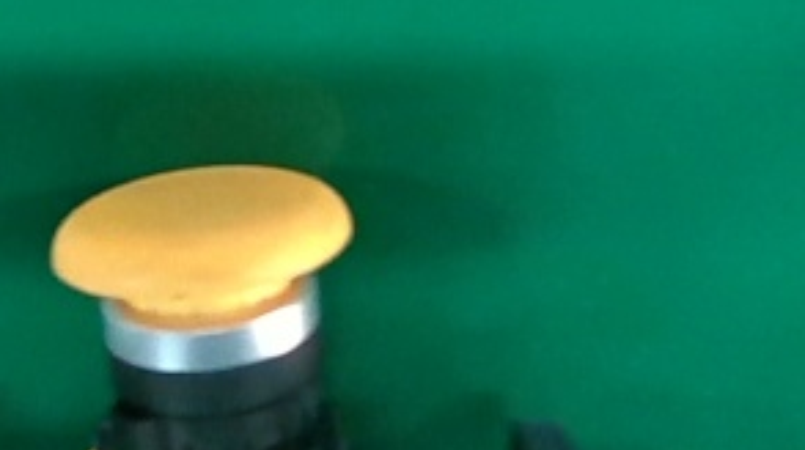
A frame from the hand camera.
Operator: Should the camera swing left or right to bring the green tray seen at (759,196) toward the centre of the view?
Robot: right
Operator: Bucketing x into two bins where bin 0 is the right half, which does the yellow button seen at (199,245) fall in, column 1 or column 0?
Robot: column 1
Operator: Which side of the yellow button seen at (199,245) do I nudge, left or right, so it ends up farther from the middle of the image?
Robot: right
